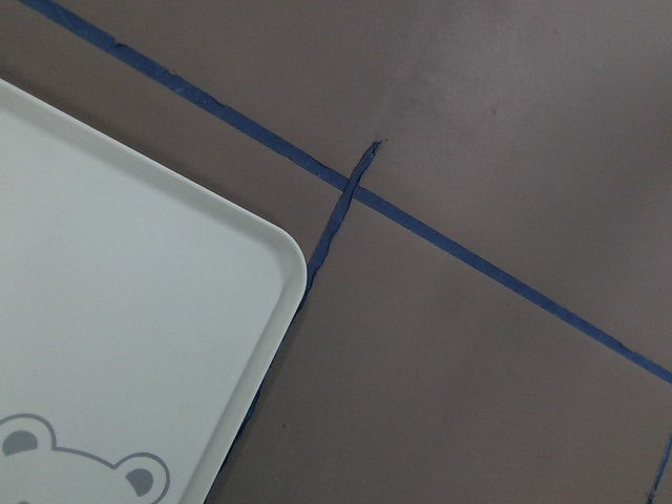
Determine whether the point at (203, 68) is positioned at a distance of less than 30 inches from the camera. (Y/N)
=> Y
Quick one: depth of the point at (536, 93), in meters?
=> The point at (536, 93) sits about 0.390 meters away.
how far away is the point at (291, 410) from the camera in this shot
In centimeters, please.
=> Maybe 32.5 centimeters.
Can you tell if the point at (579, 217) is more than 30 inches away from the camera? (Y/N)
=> N
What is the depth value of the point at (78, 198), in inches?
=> I'd say 10.7 inches.
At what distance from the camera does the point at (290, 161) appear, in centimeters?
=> It's about 31.9 centimeters away.
